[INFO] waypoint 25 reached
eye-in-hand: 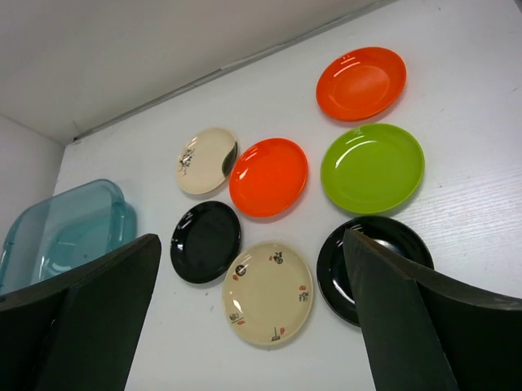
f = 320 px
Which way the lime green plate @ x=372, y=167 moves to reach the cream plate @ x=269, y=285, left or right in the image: left.
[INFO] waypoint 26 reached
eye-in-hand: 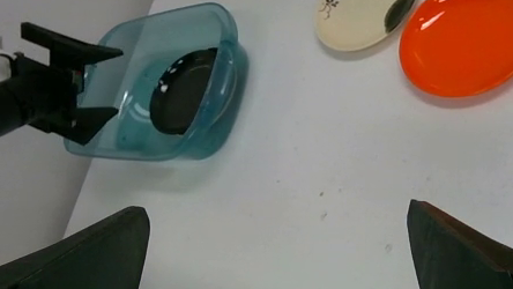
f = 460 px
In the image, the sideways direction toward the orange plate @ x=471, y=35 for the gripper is right.
